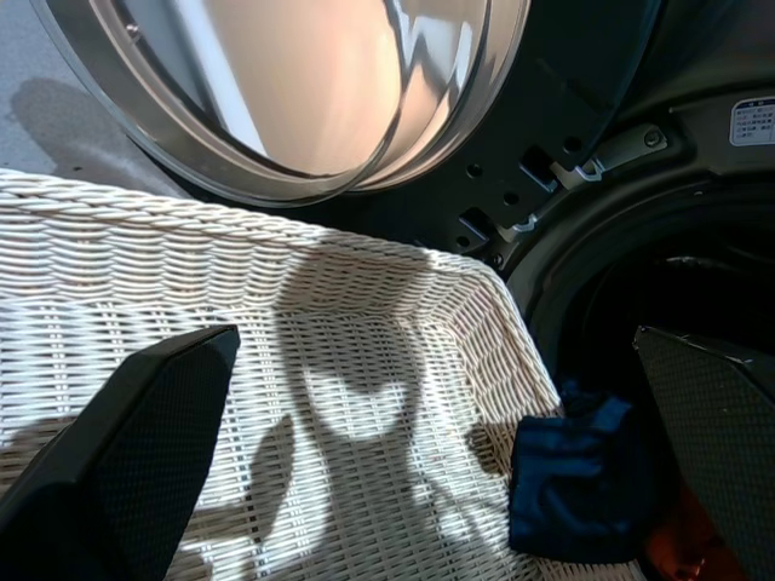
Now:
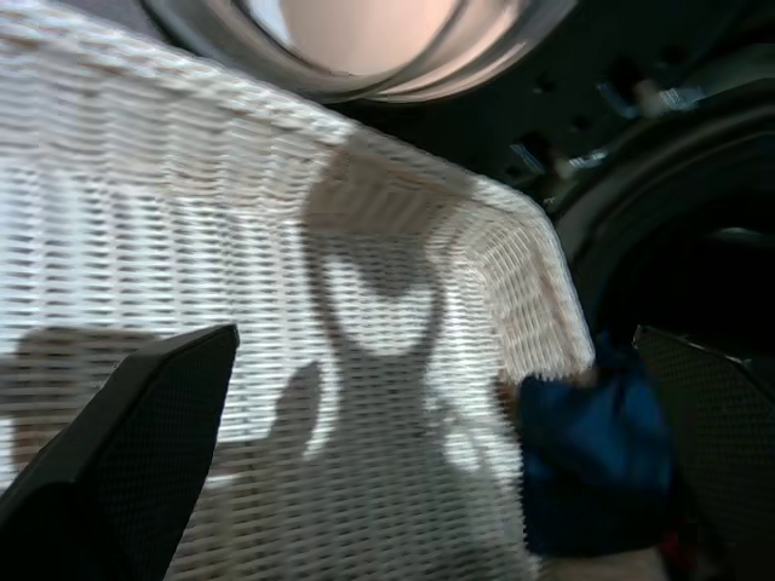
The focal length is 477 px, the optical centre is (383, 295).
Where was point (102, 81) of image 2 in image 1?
[105, 229]
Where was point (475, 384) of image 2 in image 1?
[457, 434]
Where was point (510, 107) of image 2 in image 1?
[450, 190]
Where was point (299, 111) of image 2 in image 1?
[271, 224]
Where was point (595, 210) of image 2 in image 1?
[539, 265]
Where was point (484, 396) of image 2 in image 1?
[467, 444]
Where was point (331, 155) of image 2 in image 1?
[301, 253]
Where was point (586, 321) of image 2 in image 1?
[546, 367]
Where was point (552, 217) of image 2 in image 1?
[502, 275]
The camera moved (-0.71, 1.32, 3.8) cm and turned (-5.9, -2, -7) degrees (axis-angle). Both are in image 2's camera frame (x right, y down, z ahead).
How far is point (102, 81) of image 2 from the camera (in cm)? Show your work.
In image 1: (105, 229)
Lens distortion: small
Corrected for the turn = (105, 229) rotated by (5.9, 2, 7) degrees = (134, 147)
Disparity in y = 147 − 81 = 66 px
Pixels from centre = 147 − 295 = -148 px
Depth = (focal length × move down − pixels from centre × move ahead) / disparity = (477 × 1.32 − (-148) × 3.8) / 66 = (629.64 − (-562.4)) / 66 = 1192.04 / 66 = 18.1 cm
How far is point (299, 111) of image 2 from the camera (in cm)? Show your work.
In image 1: (271, 224)
Lens distortion: small
Corrected for the turn = (271, 224) rotated by (5.9, 2, 7) degrees = (299, 161)
Disparity in y = 161 − 111 = 50 px
Pixels from centre = 161 − 295 = -134 px
Depth = (focal length × move down − pixels from centre × move ahead) / disparity = (477 × 1.32 − (-134) × 3.8) / 50 = (629.64 − (-509.2)) / 50 = 1138.84 / 50 = 22.8 cm
